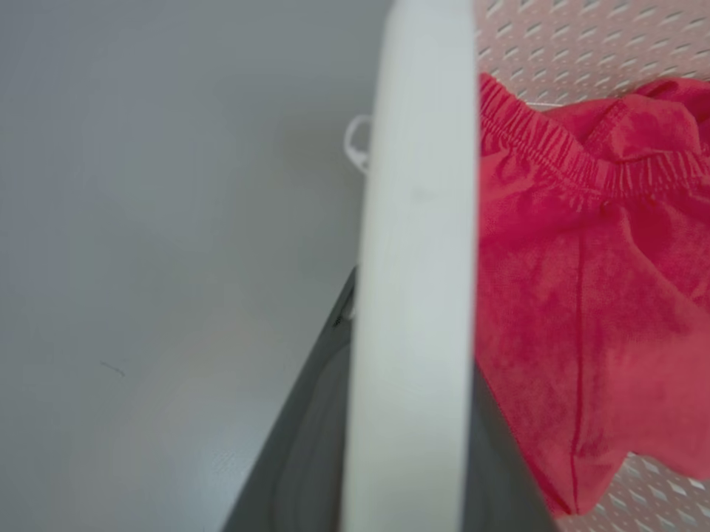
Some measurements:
Report the depth value at the spot at x=637, y=336.

110 mm

Report the depth value at the spot at x=572, y=120.

139 mm

Report the depth value at the spot at x=632, y=152.

130 mm

Report the depth value at the spot at x=212, y=138.

195 mm

Report the depth value at the spot at x=657, y=225.

118 mm

